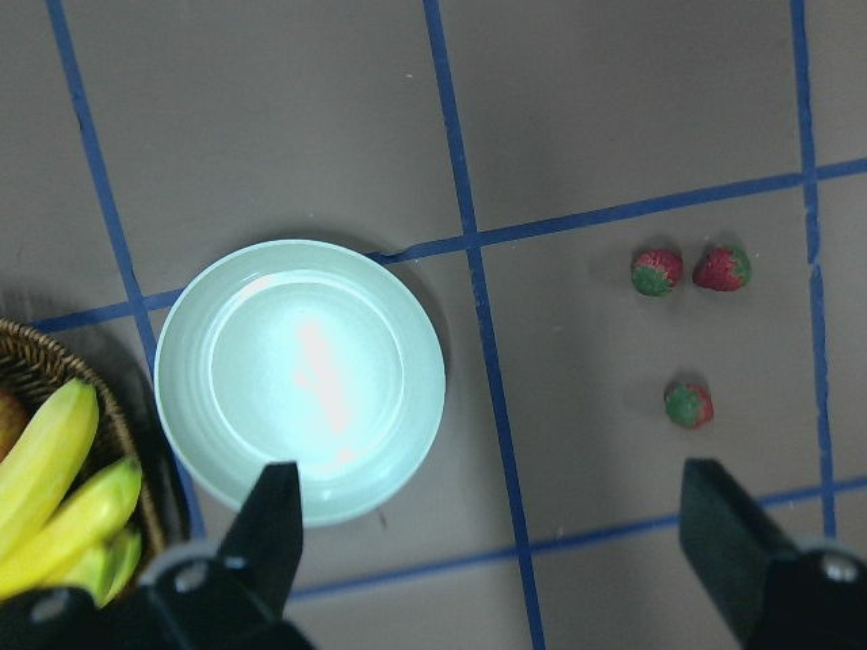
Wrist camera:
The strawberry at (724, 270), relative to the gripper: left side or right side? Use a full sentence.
Relative to the gripper, the strawberry at (724, 270) is on the right.

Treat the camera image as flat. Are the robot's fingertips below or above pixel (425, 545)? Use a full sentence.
In the camera image, the robot's fingertips are above pixel (425, 545).

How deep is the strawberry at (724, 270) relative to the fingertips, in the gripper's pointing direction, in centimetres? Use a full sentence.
Along the gripper's pointing direction, the strawberry at (724, 270) lies ahead of the fingertips by 27.6 centimetres.

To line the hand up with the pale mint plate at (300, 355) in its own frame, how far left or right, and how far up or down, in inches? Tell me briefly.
You'd move 4.7 inches left and 1.7 inches down.

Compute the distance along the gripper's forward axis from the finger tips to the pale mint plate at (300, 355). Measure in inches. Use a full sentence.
Counting only the direction the gripper points, the pale mint plate at (300, 355) is ahead of the jaw tips by 11.0 inches.

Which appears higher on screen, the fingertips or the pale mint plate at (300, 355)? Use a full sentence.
The pale mint plate at (300, 355) is higher in the photo.

